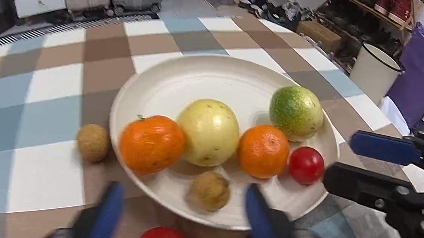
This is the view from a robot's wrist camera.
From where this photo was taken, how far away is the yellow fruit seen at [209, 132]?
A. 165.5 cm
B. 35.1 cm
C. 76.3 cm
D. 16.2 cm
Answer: D
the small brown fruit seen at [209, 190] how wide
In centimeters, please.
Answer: 2.8 cm.
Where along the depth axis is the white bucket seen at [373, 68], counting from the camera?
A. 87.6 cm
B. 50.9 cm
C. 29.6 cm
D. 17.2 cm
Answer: A
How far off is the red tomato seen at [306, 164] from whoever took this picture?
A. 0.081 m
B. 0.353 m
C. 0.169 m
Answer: C
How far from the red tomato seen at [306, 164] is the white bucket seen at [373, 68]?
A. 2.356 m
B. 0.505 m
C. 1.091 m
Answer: C
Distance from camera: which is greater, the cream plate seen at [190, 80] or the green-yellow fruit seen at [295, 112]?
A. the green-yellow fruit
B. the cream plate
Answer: B
